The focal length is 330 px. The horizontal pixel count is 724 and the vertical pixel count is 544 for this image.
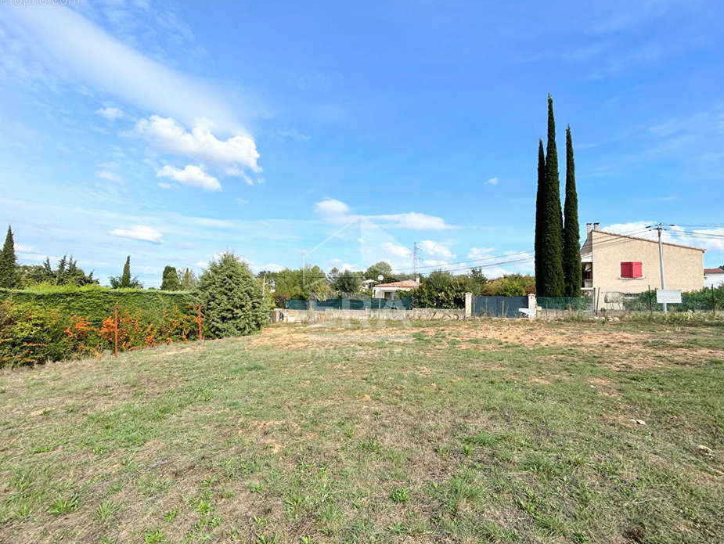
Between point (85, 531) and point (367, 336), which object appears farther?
point (367, 336)

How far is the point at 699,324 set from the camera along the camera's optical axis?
45.3ft

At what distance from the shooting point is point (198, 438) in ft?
11.6

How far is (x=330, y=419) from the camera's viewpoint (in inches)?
163

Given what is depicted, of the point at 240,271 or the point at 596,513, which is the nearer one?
the point at 596,513

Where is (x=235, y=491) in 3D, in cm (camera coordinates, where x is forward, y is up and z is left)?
(255, -175, 100)

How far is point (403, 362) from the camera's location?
777cm

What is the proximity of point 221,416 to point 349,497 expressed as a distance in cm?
246

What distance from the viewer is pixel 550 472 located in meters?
2.78

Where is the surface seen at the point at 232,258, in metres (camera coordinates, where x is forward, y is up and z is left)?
(13.82, 0.47, 5.33)

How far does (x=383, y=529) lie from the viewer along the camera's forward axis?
2120 mm

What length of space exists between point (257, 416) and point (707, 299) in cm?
2189

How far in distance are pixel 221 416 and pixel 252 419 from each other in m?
0.45

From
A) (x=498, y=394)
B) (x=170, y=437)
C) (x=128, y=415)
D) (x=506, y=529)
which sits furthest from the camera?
(x=498, y=394)

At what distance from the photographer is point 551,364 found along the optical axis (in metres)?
7.30

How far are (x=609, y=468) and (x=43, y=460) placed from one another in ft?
16.9

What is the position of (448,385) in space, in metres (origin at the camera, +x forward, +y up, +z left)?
(5.69, -1.99, -1.49)

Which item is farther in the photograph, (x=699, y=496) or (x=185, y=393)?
(x=185, y=393)

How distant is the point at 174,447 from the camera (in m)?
3.33

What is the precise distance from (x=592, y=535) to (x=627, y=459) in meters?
1.39

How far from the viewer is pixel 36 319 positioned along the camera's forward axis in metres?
7.60

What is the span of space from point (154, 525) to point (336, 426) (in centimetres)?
204

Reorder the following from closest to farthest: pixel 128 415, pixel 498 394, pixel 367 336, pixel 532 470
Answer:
pixel 532 470 → pixel 128 415 → pixel 498 394 → pixel 367 336
